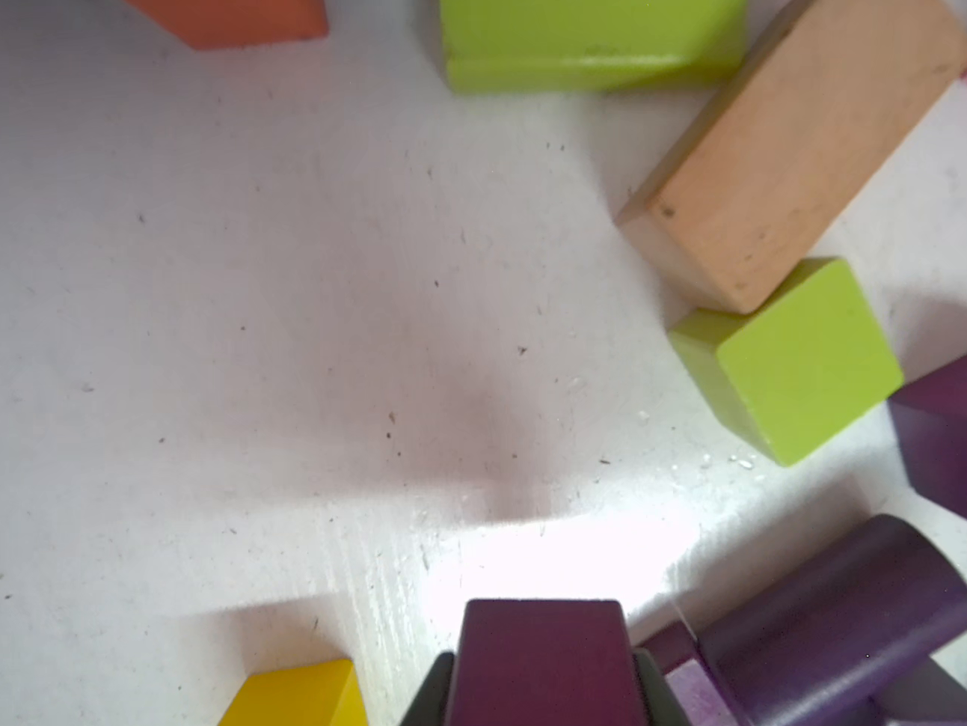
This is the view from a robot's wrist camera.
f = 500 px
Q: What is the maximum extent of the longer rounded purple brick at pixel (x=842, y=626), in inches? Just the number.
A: 2.3
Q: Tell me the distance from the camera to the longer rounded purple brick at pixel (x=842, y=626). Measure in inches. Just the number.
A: 4.6
